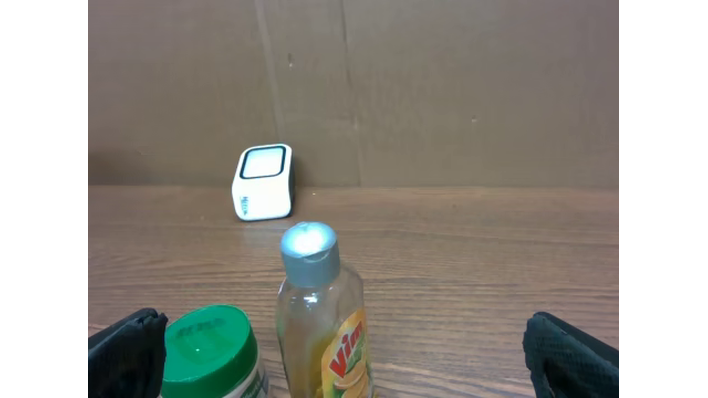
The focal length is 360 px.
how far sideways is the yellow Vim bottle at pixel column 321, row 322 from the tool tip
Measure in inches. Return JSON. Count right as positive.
{"right_in": -0.7}
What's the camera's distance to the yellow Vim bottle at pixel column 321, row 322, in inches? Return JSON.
{"value_in": 7.6}
